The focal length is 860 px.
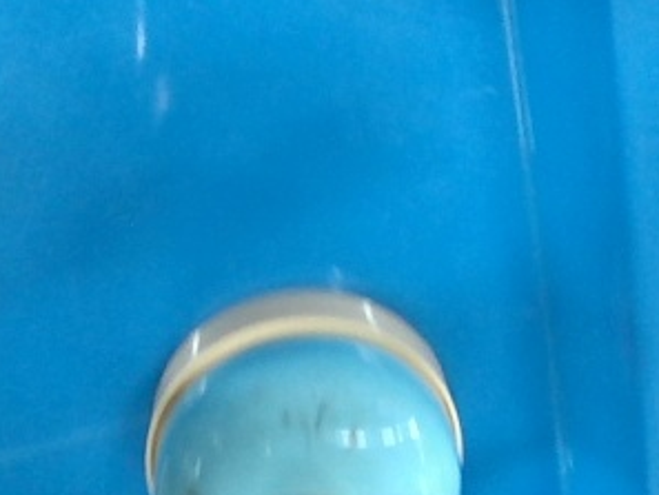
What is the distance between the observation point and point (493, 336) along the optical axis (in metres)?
0.178

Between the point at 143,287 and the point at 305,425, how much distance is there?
0.048m

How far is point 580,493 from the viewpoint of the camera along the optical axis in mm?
187

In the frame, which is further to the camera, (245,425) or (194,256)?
(194,256)

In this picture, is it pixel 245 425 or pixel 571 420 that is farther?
pixel 571 420

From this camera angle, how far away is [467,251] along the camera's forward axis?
0.563 ft

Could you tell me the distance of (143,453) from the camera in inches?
7.30

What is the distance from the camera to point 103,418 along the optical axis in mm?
182

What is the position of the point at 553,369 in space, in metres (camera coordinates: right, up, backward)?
(0.048, -0.026, -0.181)

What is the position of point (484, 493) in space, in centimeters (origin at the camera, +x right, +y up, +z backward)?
(3.5, -5.6, -19.1)

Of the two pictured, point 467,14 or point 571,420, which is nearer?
point 467,14

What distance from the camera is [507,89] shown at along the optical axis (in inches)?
6.31

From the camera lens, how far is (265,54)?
0.517 feet

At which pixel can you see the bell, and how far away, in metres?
(307, 451), 0.145 metres

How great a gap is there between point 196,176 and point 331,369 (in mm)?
46

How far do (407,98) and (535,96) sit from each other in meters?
0.024

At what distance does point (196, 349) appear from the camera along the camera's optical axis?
0.554 feet
